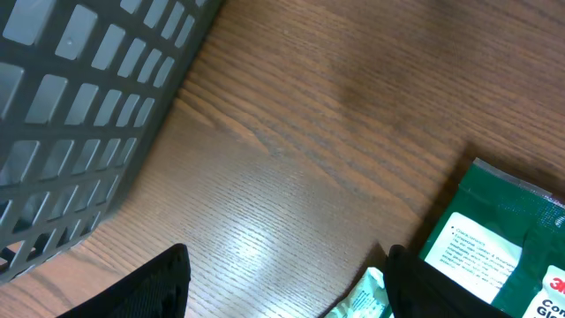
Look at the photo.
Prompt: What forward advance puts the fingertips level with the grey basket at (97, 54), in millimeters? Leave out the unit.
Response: 94

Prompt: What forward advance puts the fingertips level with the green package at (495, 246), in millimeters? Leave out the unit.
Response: 88

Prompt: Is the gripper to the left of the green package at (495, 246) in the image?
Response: yes

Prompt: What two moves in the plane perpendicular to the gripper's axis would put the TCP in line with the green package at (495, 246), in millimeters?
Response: 155 to the right; 76 down

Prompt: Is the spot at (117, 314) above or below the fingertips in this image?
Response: below

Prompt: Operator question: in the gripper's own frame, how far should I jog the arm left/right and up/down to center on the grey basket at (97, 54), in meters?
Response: 0.102 to the left; 0.055 up

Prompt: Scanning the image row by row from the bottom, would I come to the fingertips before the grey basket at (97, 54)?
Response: yes

